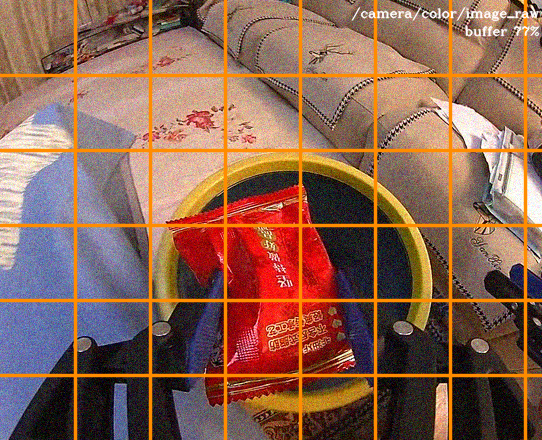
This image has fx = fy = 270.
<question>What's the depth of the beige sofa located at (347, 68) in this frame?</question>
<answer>approximately 775 mm</answer>
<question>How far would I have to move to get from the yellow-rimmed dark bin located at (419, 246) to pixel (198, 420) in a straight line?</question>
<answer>approximately 221 mm</answer>
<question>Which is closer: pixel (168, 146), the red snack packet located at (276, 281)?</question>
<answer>the red snack packet located at (276, 281)</answer>
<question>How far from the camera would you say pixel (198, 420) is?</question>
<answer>approximately 113 mm</answer>
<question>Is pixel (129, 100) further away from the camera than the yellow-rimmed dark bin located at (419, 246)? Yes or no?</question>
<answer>yes</answer>
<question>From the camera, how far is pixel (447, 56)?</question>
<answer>approximately 811 mm</answer>
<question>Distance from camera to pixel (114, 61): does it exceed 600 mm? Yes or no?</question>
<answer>yes</answer>
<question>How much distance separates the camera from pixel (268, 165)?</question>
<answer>approximately 264 mm</answer>
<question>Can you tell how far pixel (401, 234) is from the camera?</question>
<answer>approximately 240 mm</answer>
